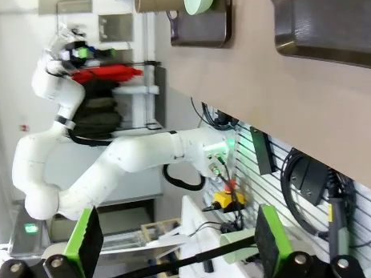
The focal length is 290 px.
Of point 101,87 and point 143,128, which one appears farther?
point 143,128

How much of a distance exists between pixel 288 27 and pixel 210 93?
1.210 ft

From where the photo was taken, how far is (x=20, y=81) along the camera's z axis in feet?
12.535

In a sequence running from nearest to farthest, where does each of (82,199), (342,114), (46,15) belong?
(342,114) < (82,199) < (46,15)

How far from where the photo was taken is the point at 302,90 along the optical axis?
45.7 centimetres

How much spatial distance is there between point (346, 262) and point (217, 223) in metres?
1.050

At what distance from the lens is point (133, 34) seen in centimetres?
420.3

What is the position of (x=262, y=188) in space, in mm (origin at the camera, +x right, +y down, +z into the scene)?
(234, 151, 858)

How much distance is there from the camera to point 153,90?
4.469 m

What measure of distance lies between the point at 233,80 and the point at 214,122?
355mm

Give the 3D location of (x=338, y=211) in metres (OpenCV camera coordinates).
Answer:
(0.312, 0.149, 0.525)

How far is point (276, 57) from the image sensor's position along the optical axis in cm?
50.8

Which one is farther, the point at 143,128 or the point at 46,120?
the point at 143,128

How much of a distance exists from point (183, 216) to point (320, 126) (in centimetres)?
105.5

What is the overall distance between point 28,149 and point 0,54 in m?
3.753

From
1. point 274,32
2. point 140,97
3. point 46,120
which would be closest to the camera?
point 274,32

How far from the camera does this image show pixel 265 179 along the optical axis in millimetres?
834

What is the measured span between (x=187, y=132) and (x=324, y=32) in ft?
2.218

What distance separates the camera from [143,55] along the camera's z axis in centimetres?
437.0

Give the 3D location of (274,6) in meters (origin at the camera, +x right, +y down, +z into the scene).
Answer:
(0.155, -0.223, 0.444)

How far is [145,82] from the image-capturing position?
177.77 inches

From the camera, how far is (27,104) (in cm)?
396.7

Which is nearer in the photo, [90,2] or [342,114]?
[342,114]
